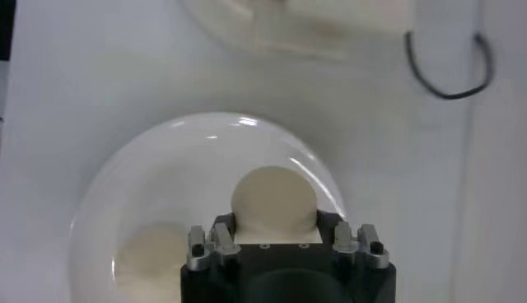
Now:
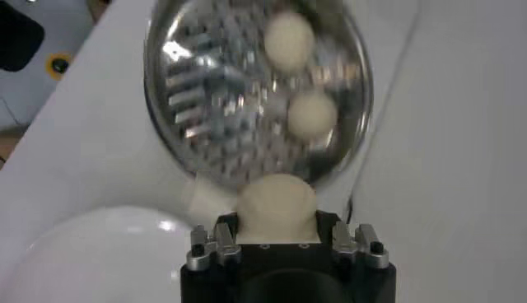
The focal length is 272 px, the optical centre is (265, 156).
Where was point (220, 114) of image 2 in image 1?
out of view
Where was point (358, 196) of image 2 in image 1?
[490, 32]
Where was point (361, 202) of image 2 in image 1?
[496, 39]
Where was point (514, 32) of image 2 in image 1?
out of view
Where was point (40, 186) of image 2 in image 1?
[62, 130]
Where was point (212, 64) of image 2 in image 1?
out of view
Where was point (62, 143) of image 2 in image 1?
[65, 65]
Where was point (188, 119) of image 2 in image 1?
out of view
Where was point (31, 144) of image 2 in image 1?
[26, 77]
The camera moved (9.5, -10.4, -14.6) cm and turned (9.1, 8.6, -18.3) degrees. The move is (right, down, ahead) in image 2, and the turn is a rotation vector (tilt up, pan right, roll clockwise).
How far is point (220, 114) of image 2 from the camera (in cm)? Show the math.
In image 1: out of view, so can't triangulate
Estimated depth ≈ 37.1 cm
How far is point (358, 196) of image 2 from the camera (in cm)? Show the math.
In image 1: (490, 32)
Lens distortion: small
Corrected for the turn = (490, 32) rotated by (-9.1, -8.6, 18.3) degrees = (439, 149)
Shift in x = 439 − 358 = 81 px
Pixels from centre = 439 − 265 = 174 px
Depth = (focal length × move right − pixels from centre × move ahead) ÷ shift = (272 × 9.5 − 174 × (-14.6)) ÷ 81 = (2584 − (-2540.4)) ÷ 81 = 5124.4 ÷ 81 = 63.3 cm
